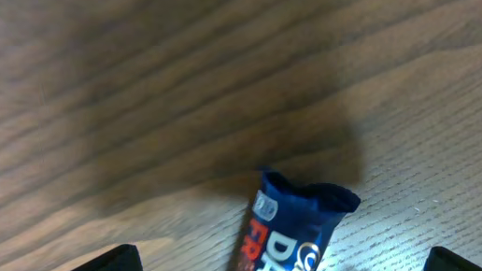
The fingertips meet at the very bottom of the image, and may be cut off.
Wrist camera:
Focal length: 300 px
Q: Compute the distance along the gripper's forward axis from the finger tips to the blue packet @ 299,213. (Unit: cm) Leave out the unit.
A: 1.5
